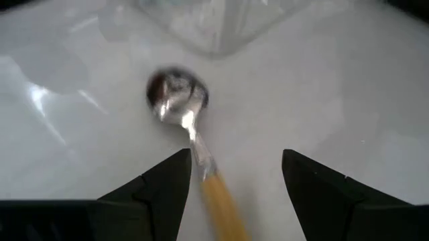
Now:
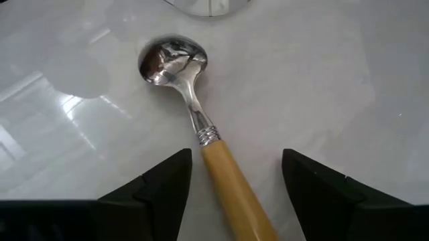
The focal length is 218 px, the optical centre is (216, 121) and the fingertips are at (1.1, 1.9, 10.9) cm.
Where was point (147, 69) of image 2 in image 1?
[153, 99]
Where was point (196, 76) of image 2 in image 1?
[199, 112]
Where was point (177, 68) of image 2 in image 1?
[181, 102]
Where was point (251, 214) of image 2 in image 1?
out of view
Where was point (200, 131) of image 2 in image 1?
[200, 162]
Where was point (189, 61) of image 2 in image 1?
[190, 95]
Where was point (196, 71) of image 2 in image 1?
[197, 106]
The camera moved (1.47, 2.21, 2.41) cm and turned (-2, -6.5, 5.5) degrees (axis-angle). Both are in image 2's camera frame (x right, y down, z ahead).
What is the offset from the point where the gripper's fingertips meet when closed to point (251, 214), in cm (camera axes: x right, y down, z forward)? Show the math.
Same point in image 1: out of view, so can't triangulate
Depth by eye ≈ 9.3 cm
Right of the camera = (x − centre x) × depth / focal length = (251 − 216) × 9.3 / 218 = 1.5 cm
Down from the camera = (y − centre y) × depth / focal length = (214 − 121) × 9.3 / 218 = 4.0 cm
Offset = (right, down, depth) − fingertips = (1.5, 4.0, 9.3) − (1.1, 1.9, 10.9) = (0.4, 2.1, -1.6) cm
Between the fingers? maybe
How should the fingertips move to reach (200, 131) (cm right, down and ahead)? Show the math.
Same point in image 1: (200, 162)
Lens distortion: small
Without the rotation = (200, 162) rotated by (2, 6.5, -5.5) degrees = (228, 154)
Parallax in x = 228 − 200 = 28 px
Pixels from centre = 228 − 216 = 12 px
Depth = (focal length × move right − pixels from centre × move ahead) / parallax = (218 × 1.47 − 12 × 2.41) / 28 = (320.46 − 28.92) / 28 = 291.54 / 28 = 10.4 cm
Right of the camera = (x − centre x) × depth / focal length = (200 − 216) × 10.4 / 218 = -0.8 cm
Down from the camera = (y − centre y) × depth / focal length = (131 − 121) × 10.4 / 218 = 0.5 cm
Offset = (right, down, depth) − fingertips = (-0.8, 0.5, 10.4) − (1.1, 1.9, 10.9) = (-1.9, -1.4, -0.5) cm
Between the fingers? maybe
